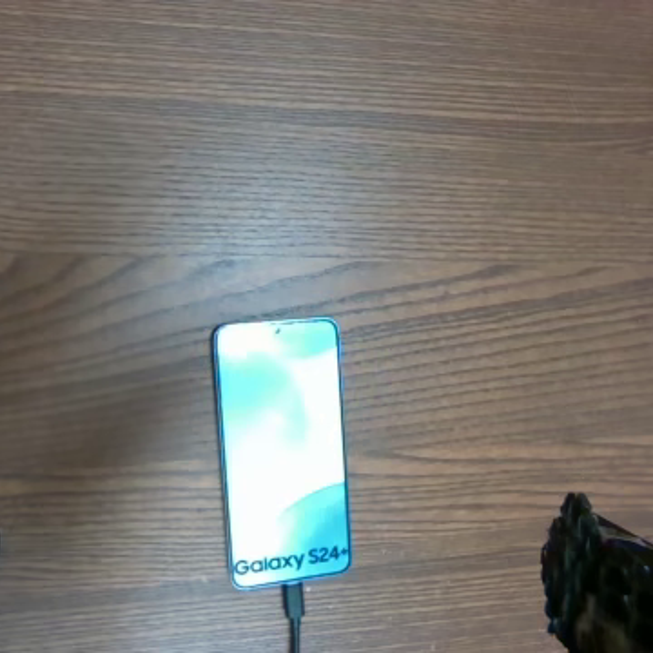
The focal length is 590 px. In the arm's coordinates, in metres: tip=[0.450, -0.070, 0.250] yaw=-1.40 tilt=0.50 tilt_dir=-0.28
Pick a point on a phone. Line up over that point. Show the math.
Phone: pixel (278, 356)
Going straight down, the gripper lands at: (173, 379)
Error right in the picture ~ 0.060 m
Error up in the picture ~ 0.014 m
Picture right, in the arm's axes = (cos(yaw), sin(yaw)) = (cos(-1.40), sin(-1.40)) = (0.170, -0.985)
Picture up, in the arm's axes = (-sin(yaw), cos(yaw)) = (0.985, 0.170)
Move = error right * picture right + error up * picture up = 0.060 * (0.170, -0.985) + 0.014 * (0.985, 0.170) = (0.024, -0.057) m
New position = tip + move = (0.450, -0.070) + (0.024, -0.057) = (0.474, -0.127) m
Length of the move = sqrt(0.024**2 + (-0.057)**2) = 0.062 m
Already lined up (within 0.02 m)? 0.062 >= 0.02, so no
